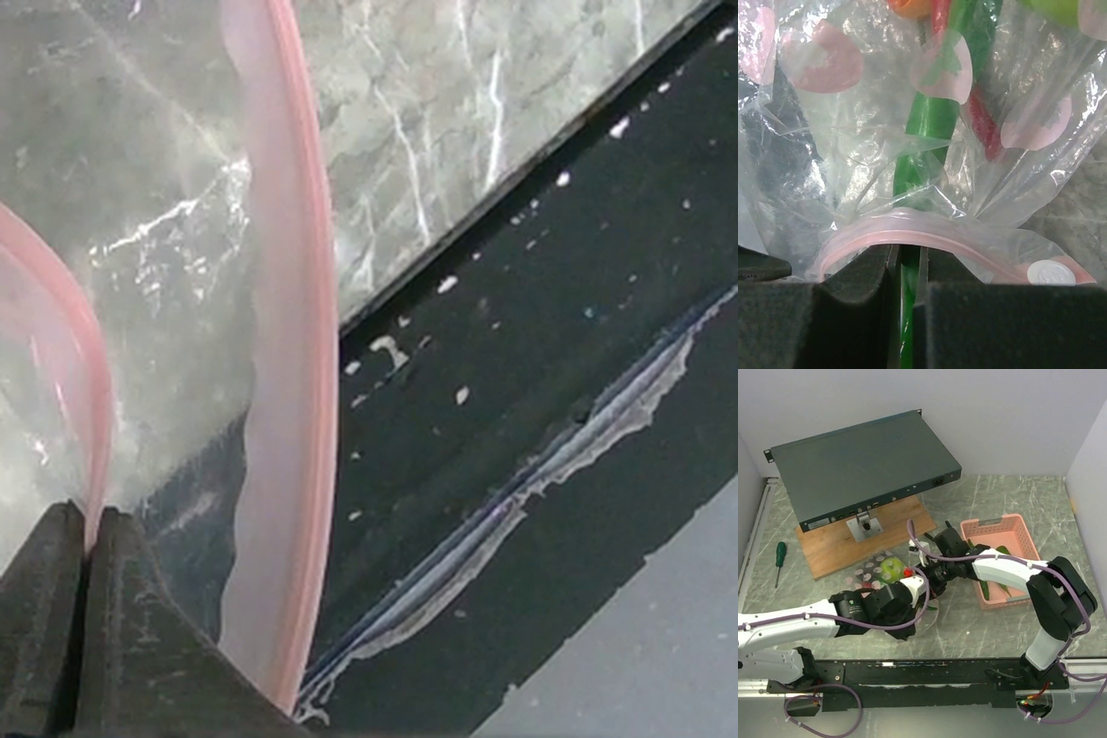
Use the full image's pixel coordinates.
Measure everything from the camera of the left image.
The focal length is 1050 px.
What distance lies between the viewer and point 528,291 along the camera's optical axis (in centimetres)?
28.4

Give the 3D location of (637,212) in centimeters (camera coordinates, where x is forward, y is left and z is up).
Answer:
(29.6, -6.8, 4.1)

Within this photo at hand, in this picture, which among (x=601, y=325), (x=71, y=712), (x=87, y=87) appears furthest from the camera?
(x=601, y=325)

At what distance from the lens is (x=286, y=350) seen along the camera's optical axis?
0.248 m

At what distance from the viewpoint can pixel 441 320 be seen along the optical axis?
272 mm

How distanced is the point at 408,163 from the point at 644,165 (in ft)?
0.236

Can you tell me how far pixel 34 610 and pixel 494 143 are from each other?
0.651 ft

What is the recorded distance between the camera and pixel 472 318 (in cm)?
27.7

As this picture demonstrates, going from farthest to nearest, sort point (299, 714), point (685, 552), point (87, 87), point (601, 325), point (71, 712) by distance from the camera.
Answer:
point (685, 552) > point (601, 325) > point (299, 714) > point (87, 87) > point (71, 712)

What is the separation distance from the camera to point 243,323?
24.4cm

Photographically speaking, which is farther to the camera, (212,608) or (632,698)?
(632,698)

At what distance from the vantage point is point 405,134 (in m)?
0.254

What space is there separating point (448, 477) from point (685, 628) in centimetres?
10.8

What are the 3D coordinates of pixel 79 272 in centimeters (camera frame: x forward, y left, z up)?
(21.9, 6.3, 2.1)

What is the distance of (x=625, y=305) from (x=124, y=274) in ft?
0.467

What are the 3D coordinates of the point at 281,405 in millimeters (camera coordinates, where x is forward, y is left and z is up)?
(249, 21, -9)

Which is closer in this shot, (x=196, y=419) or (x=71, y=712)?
(x=71, y=712)

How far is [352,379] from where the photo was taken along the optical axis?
0.262 m

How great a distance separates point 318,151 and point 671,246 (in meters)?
0.115

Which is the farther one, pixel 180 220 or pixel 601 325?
pixel 601 325

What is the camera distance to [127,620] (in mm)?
95

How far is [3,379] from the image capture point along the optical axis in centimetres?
21.6

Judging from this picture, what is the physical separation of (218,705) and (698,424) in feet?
0.867
